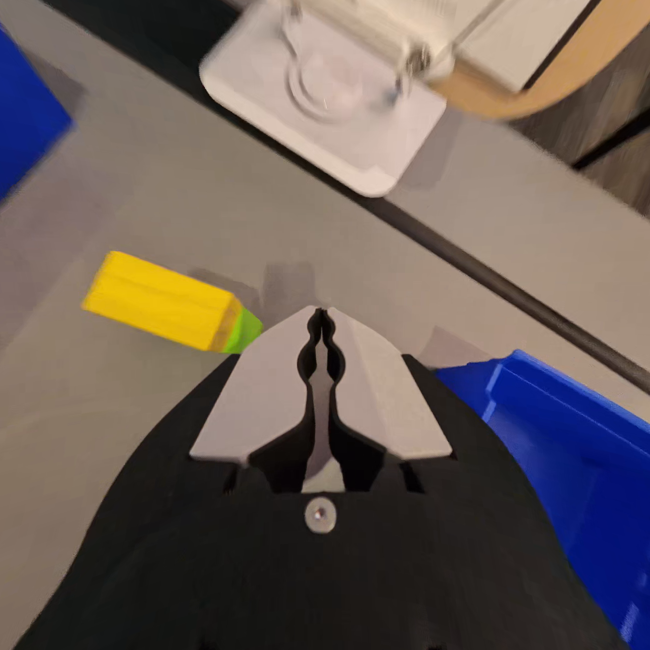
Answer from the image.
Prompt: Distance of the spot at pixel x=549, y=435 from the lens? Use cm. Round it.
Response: 26 cm.

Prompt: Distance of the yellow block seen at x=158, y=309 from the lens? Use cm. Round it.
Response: 13 cm.

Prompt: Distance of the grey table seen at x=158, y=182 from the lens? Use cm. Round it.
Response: 26 cm.

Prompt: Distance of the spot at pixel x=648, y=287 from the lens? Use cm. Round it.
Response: 30 cm.

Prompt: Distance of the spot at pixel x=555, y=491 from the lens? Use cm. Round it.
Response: 26 cm.

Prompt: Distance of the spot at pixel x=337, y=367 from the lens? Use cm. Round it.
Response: 10 cm.

